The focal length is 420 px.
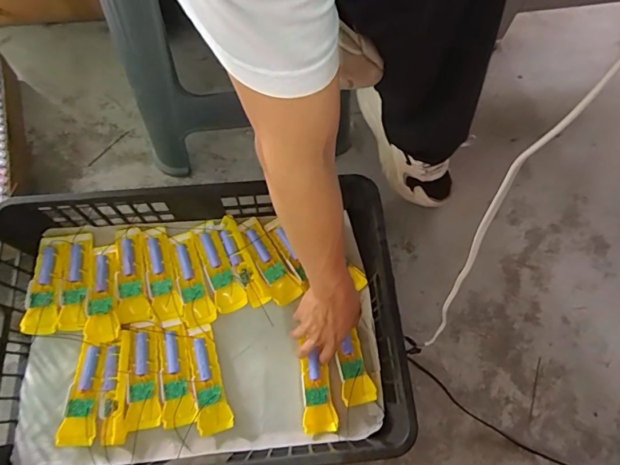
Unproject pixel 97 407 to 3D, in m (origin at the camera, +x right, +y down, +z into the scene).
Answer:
(-0.307, 0.253, 0.607)

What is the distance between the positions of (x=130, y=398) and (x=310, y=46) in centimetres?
56.6

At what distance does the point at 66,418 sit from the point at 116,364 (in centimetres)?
9.3

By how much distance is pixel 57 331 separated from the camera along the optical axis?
64.6 centimetres

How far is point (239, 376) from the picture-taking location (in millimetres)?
661

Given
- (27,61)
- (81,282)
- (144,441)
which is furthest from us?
(27,61)

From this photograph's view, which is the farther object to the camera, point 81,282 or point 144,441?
point 81,282

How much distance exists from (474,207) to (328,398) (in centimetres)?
46.2

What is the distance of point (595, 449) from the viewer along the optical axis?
0.650 metres

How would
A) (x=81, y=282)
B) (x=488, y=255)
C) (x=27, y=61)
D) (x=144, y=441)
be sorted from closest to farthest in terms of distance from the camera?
1. (x=144, y=441)
2. (x=81, y=282)
3. (x=488, y=255)
4. (x=27, y=61)

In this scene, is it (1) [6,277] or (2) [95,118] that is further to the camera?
(2) [95,118]

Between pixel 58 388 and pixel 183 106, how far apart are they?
463 millimetres

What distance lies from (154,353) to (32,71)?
636mm

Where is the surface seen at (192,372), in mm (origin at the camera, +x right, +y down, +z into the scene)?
(-177, 212, 635)

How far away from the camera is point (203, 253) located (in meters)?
0.712

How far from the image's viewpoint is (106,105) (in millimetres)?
850

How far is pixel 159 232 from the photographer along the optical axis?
2.391 feet

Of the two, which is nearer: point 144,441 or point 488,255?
point 144,441

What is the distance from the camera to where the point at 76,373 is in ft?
2.022

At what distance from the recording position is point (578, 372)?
0.697 meters

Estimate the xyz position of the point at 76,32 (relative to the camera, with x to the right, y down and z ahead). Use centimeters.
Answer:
(-50.4, -43.2, 90.8)

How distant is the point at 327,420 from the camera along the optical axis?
61.9 cm

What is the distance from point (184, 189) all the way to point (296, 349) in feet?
1.029
